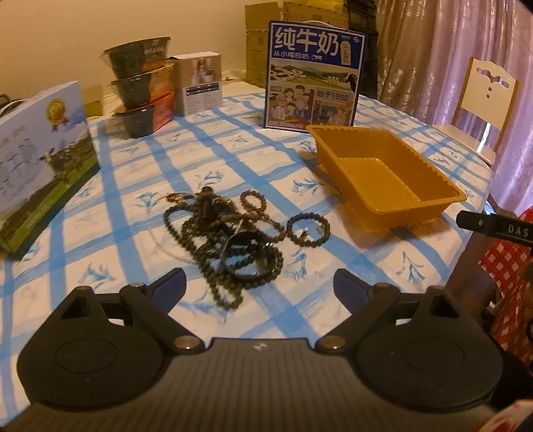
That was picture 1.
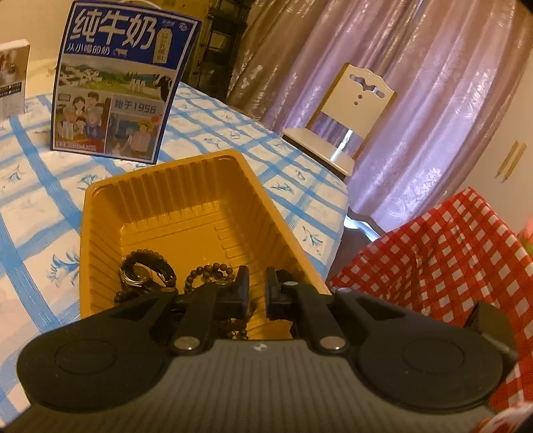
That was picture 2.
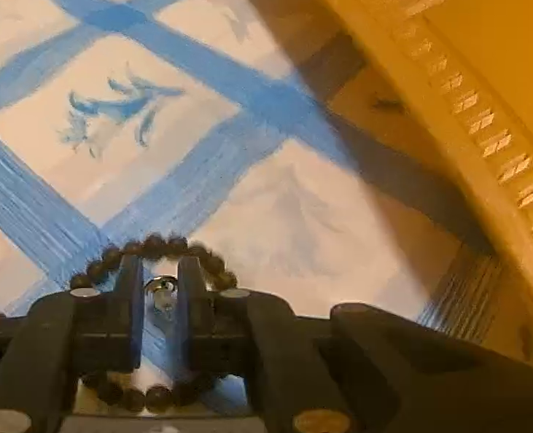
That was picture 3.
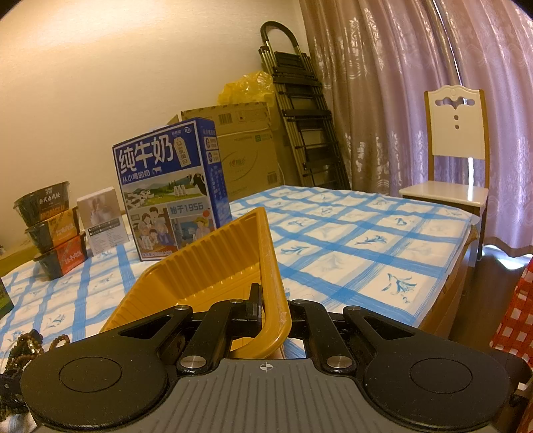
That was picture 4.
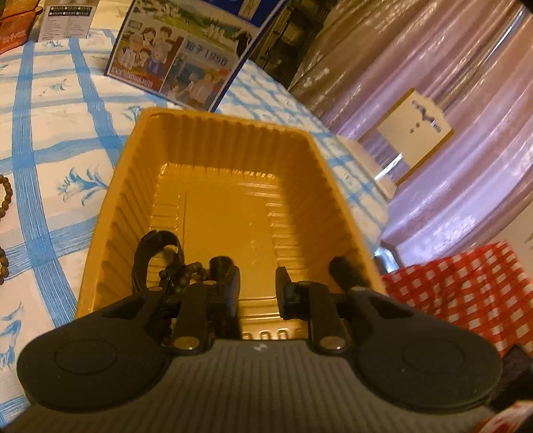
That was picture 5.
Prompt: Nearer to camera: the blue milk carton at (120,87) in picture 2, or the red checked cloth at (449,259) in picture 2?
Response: The nearer one is the blue milk carton.

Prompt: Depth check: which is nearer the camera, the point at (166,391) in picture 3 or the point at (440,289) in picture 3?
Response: The point at (166,391) in picture 3 is closer to the camera.

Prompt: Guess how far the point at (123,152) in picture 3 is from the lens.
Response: The depth is 0.218 metres.

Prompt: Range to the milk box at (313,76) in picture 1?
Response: Roughly 0.506 metres.

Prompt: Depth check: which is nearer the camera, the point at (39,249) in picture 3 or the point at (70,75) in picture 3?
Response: That's the point at (39,249) in picture 3.

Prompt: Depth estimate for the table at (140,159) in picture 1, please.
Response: Roughly 0.474 metres.

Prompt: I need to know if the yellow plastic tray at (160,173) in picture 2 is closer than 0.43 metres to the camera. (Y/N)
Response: Y

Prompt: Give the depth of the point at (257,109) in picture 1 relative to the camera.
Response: The camera is 0.727 metres from the point at (257,109) in picture 1.

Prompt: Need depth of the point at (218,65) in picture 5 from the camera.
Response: Looks like 0.349 metres.

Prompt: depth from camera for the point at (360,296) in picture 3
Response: 0.188 metres, roughly.

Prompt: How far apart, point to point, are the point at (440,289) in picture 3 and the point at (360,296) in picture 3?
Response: Just about 0.031 metres.

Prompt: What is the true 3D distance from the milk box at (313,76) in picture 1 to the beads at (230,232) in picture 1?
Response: Roughly 0.425 metres in a straight line.

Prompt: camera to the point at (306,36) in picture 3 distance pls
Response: It's about 0.282 metres away.

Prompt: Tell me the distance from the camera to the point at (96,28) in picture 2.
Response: Depth: 0.236 metres.

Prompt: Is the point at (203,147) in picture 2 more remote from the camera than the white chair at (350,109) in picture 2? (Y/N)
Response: N

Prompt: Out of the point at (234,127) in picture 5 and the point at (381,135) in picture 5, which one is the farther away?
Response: Probably the point at (381,135) in picture 5.

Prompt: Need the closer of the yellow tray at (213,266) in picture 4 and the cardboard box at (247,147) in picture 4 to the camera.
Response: The yellow tray, by the look of it.

